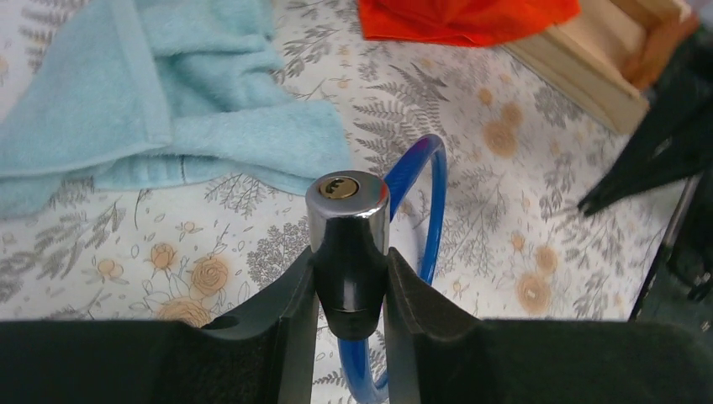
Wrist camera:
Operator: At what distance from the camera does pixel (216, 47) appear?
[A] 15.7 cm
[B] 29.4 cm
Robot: B
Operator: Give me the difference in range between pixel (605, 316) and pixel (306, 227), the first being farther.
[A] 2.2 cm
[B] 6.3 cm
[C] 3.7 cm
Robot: B
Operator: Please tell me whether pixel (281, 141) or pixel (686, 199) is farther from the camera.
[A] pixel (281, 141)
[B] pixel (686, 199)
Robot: B
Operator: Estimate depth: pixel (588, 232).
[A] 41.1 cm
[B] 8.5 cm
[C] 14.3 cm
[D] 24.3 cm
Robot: A
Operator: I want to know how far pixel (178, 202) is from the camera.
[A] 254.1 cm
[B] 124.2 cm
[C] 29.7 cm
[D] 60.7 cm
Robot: C
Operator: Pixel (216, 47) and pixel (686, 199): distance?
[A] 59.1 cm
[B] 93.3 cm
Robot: A
